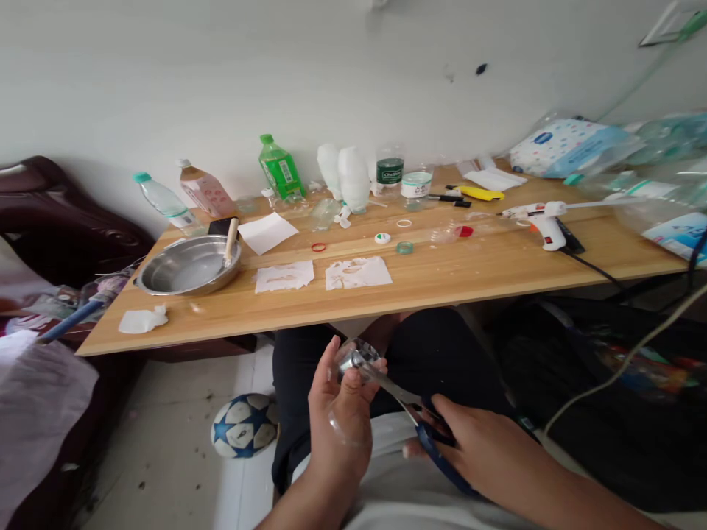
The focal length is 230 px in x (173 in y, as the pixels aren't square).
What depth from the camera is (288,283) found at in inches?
16.94

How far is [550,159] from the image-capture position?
23.55 inches

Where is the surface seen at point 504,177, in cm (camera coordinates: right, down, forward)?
(37.3, -29.2, 63.1)

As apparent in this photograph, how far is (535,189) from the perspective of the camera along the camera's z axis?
0.604 meters

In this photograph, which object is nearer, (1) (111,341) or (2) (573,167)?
(1) (111,341)

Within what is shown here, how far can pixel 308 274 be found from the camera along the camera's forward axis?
0.443 m

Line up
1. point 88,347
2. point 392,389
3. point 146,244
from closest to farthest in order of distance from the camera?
point 392,389
point 88,347
point 146,244

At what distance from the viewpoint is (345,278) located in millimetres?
427

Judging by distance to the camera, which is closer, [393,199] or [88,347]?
[88,347]

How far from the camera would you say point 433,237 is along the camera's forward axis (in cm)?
48.4

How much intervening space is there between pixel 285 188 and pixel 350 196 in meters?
0.208

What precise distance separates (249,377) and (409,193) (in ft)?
3.577

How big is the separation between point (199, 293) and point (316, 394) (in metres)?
0.301

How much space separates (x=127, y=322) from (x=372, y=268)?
1.447ft

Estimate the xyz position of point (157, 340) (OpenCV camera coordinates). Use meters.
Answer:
(-0.326, 0.168, 0.355)

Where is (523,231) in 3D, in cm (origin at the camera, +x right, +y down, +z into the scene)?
(32.8, -8.7, 49.9)

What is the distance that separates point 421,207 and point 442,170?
237 mm

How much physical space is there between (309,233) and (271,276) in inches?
6.47

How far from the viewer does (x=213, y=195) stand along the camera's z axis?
0.563 m

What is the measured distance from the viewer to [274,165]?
0.554 meters

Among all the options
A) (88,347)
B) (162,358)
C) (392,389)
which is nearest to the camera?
(392,389)

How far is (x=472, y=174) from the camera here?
0.647 meters

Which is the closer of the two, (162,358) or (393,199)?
(393,199)
